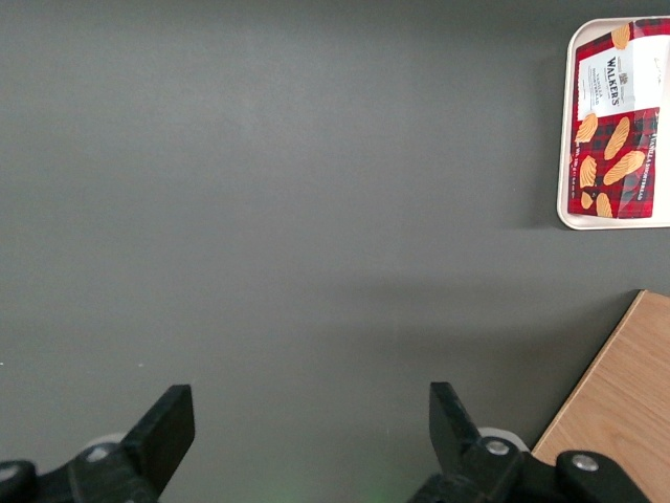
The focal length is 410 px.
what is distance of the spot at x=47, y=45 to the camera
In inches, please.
About 20.9 in
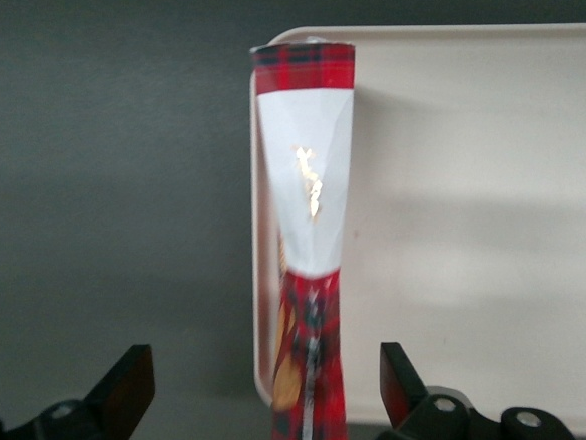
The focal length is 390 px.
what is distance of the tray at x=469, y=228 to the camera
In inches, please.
About 10.1 in
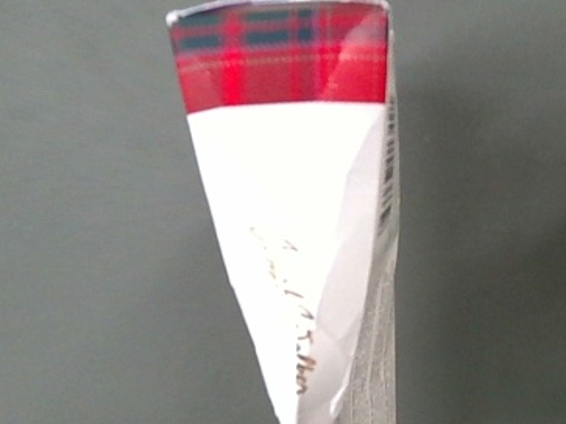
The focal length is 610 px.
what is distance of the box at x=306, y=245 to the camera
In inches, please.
About 4.7 in
